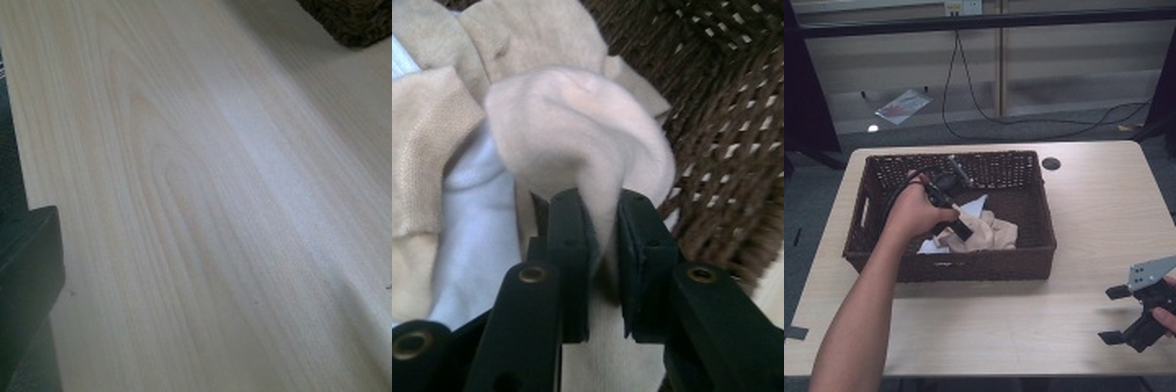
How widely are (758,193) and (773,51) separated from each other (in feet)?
0.321

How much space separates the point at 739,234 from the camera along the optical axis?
0.399 ft

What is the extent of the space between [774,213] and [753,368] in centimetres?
7.7

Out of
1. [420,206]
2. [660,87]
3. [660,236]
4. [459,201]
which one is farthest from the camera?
[660,87]

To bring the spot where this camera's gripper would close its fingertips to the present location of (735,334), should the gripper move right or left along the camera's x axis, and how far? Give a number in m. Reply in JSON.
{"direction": "right", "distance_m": 0.022}

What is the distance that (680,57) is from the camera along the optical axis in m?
0.229

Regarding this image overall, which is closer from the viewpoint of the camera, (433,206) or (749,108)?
(433,206)

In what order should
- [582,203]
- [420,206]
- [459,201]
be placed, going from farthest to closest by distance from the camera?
1. [459,201]
2. [420,206]
3. [582,203]

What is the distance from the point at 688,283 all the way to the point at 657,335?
0.75 inches

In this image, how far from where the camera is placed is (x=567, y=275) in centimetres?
7.8

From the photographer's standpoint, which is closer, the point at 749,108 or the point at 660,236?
the point at 660,236

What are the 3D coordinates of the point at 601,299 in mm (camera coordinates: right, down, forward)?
(3, 27, 93)

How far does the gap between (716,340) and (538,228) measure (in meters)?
0.141

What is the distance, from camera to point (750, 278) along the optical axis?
111mm

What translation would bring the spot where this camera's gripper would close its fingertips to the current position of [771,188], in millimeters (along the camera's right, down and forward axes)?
(60, -10, 10)

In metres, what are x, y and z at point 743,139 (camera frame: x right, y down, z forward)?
(0.066, -0.024, 0.155)

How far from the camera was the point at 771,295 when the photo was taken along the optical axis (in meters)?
0.257

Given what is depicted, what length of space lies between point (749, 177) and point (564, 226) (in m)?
0.084

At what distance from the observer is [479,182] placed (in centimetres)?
17.0

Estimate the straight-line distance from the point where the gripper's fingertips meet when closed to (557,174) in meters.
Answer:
0.019

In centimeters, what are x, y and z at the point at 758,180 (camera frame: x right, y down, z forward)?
(6.1, -0.6, 13.2)

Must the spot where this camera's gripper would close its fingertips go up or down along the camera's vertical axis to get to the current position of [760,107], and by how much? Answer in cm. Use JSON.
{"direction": "up", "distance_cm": 4.7}

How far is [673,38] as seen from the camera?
22.8 centimetres

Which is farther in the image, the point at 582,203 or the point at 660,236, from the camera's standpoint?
the point at 582,203

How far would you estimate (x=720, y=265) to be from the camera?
0.385 feet

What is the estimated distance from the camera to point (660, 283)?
0.078m

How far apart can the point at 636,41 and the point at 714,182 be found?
114mm
